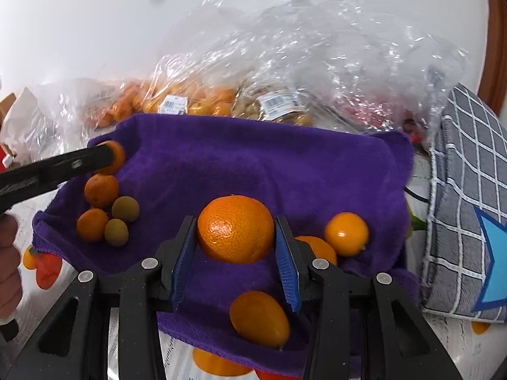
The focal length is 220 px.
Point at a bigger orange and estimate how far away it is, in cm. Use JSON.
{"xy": [235, 229], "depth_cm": 9.9}
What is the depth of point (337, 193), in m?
0.191
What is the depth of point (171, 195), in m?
0.217
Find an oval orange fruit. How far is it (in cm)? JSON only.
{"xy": [259, 318], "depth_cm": 10.2}
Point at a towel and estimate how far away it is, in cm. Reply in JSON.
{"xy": [266, 166], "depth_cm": 22.8}
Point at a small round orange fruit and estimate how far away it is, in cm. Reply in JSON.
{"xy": [346, 234], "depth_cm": 13.5}
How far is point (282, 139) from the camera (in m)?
0.231
